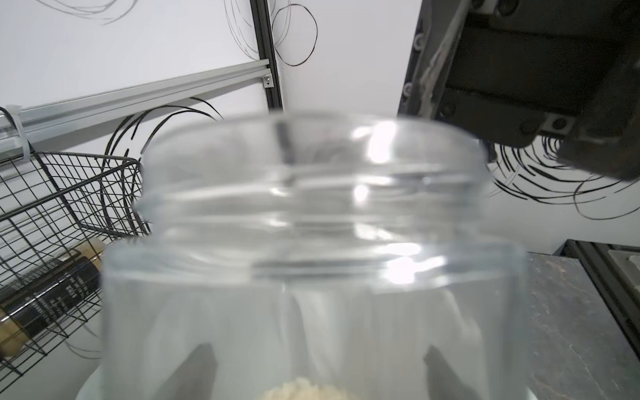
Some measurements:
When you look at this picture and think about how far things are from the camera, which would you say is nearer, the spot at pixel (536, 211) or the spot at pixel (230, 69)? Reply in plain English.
Going with the spot at pixel (230, 69).

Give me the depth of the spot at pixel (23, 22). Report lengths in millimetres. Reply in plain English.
Approximately 272 mm.

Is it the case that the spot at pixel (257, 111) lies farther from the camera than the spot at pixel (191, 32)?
yes

